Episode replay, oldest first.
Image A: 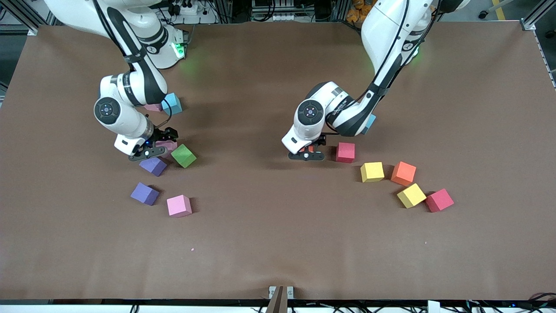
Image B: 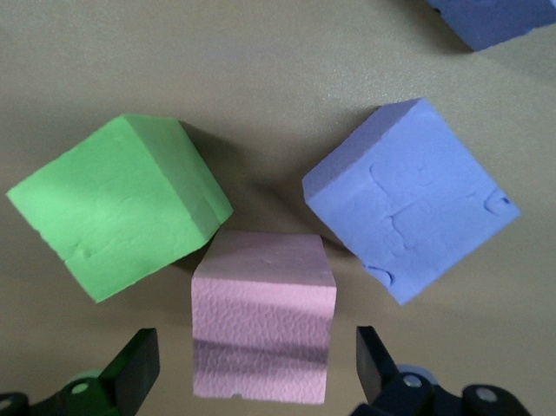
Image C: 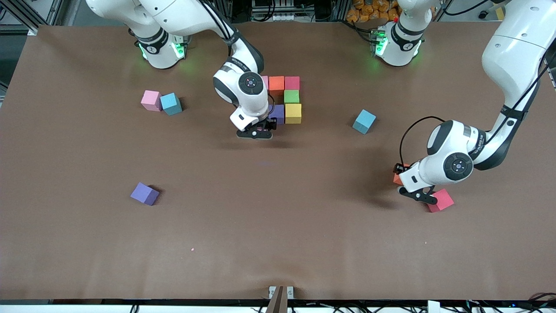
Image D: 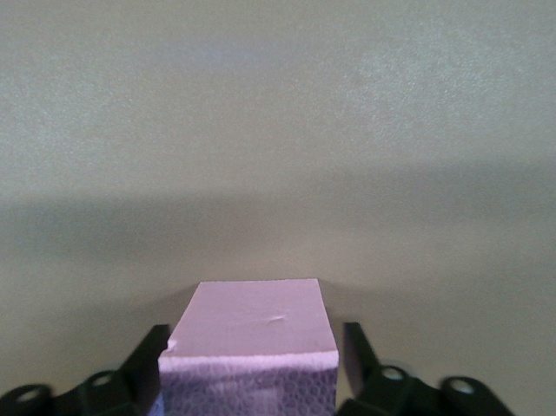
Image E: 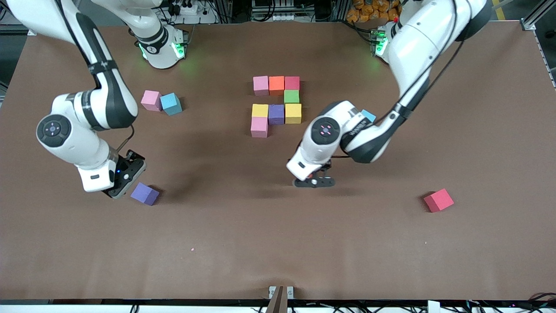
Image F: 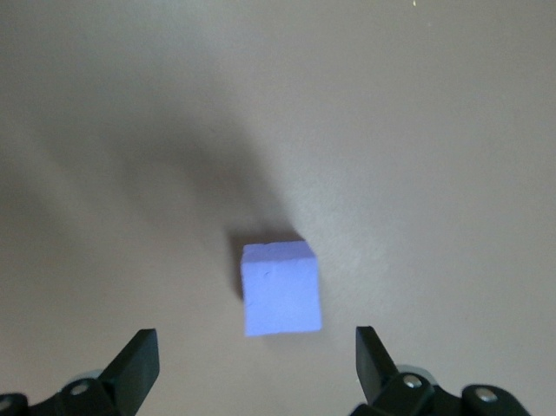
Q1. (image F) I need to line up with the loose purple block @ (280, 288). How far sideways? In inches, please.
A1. Roughly 0.5 in to the right for the loose purple block @ (280, 288).

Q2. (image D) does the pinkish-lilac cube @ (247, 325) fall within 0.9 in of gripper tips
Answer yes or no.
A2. no

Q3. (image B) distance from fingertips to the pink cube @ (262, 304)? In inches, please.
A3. 1.4 in.

